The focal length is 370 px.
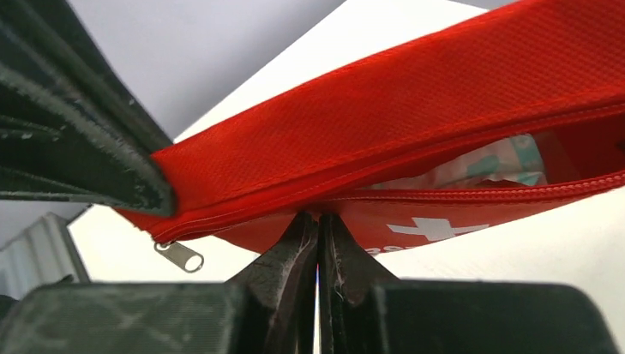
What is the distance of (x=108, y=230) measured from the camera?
0.553m

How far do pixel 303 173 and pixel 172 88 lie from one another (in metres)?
0.609

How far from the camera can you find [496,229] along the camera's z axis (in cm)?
37.2

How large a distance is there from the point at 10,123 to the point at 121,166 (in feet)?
0.106

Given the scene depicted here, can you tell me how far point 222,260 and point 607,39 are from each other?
1.439 ft

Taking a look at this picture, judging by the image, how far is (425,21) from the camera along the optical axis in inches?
23.85

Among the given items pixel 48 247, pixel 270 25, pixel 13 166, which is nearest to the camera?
pixel 13 166

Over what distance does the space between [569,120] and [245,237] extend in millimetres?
107

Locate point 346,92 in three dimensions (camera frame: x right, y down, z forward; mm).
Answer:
(9, -21, 93)

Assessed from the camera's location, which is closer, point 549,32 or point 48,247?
point 549,32

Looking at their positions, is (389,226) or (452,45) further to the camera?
(389,226)

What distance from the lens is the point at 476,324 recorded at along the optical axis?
0.031 metres

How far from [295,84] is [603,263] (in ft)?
1.548

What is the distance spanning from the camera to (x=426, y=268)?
1.218ft

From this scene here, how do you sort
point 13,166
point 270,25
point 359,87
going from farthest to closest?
point 270,25
point 13,166
point 359,87

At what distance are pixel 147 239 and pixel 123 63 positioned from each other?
10.77 inches

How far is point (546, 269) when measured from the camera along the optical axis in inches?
13.20

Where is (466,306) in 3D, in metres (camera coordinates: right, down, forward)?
(0.014, 0.012, 0.032)

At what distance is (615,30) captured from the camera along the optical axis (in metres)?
0.075

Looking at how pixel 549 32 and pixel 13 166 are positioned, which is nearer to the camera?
pixel 549 32

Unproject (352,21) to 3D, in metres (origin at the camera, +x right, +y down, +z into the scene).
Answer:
(0.074, -0.282, 0.670)

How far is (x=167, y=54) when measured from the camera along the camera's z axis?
1.993ft

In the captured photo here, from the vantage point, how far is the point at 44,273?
536 mm
